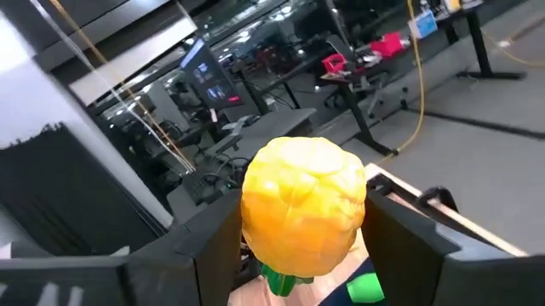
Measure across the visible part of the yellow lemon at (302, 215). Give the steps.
Physical size ≈ 4.9 cm
Edge pixels: (299, 277), (306, 137)
Apparent size = √((306 - 299)² + (277 - 137)²) = 140 px
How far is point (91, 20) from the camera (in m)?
2.96
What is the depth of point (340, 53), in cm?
273.0
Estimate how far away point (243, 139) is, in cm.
144.5
